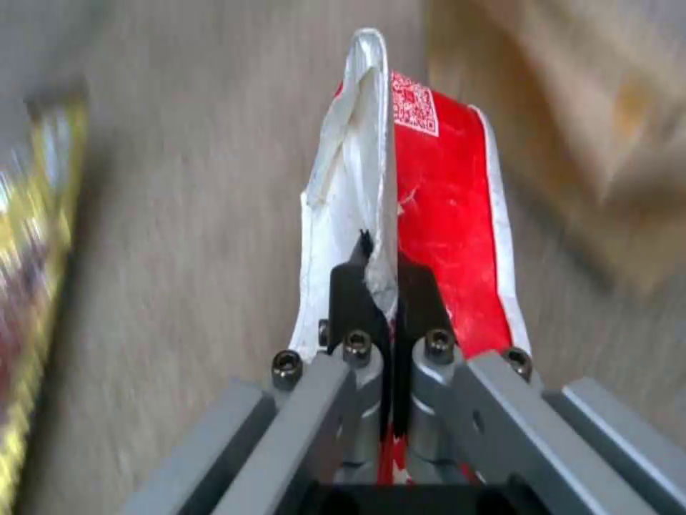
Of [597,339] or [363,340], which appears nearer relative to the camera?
[363,340]

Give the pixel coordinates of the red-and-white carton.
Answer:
(443, 236)

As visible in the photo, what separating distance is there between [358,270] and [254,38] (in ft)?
0.800

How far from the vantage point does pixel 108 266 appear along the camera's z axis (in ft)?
0.752

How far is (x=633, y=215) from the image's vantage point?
14.7 cm

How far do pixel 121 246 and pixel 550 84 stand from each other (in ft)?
0.855

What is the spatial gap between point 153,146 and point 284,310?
0.517 ft

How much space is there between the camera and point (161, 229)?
0.769 ft

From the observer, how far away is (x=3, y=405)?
185 millimetres

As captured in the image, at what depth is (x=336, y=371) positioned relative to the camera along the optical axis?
0.080 metres

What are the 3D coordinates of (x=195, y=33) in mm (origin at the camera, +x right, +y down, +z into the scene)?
(-135, -153, 313)

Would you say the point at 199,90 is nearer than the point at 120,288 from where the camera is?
No

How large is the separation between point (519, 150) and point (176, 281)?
0.208 metres

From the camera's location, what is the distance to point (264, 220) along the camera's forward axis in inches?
8.85

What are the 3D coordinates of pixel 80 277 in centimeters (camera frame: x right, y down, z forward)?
(-17.5, 0.9, 22.9)

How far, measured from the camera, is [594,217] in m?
0.155

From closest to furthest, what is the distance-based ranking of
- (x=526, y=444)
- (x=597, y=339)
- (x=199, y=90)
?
(x=526, y=444), (x=597, y=339), (x=199, y=90)

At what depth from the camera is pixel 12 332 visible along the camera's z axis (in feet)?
0.668
